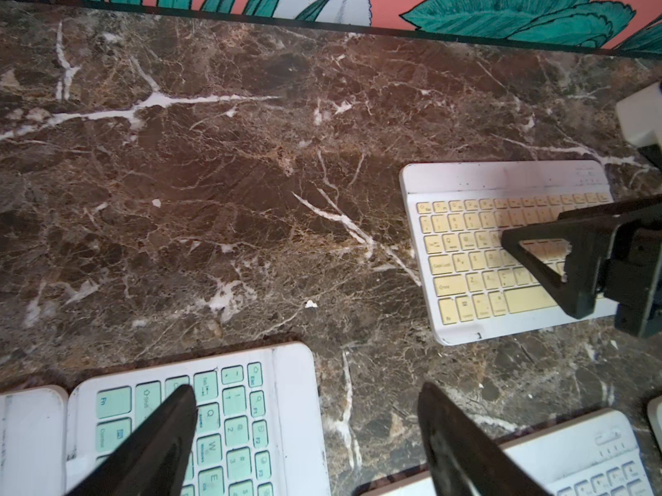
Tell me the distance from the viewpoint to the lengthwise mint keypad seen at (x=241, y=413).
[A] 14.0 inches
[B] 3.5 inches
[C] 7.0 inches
[C] 7.0 inches
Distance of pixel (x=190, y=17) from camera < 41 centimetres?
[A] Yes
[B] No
[A] Yes
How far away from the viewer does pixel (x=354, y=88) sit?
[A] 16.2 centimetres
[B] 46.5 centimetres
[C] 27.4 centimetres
[C] 27.4 centimetres
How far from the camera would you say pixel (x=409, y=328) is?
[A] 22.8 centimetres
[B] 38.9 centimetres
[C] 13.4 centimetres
[A] 22.8 centimetres
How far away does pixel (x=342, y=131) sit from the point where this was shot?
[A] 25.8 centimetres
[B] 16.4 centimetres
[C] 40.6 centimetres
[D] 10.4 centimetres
[A] 25.8 centimetres
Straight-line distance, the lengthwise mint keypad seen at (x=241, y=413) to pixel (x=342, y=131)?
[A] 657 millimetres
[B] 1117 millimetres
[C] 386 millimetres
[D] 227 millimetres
[D] 227 millimetres
